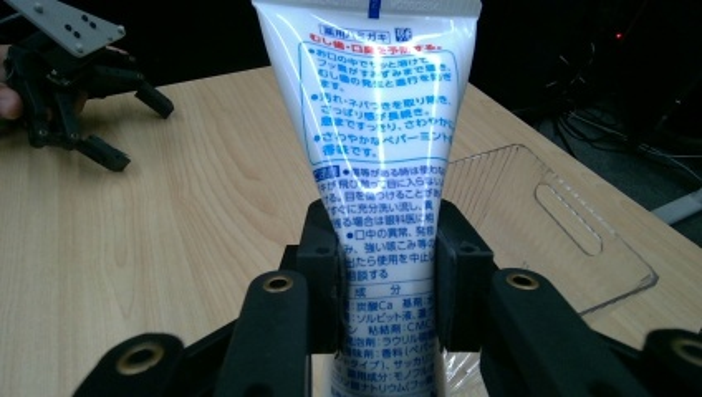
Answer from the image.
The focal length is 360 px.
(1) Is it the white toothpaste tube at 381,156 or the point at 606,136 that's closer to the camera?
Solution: Going with the white toothpaste tube at 381,156.
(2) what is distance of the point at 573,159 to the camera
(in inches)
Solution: The depth is 16.6 inches.
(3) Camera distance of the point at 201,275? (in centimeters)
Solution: Around 28.6 centimeters.
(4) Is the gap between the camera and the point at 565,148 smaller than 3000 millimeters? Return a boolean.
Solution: True
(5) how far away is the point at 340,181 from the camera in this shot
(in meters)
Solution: Roughly 0.082 meters.
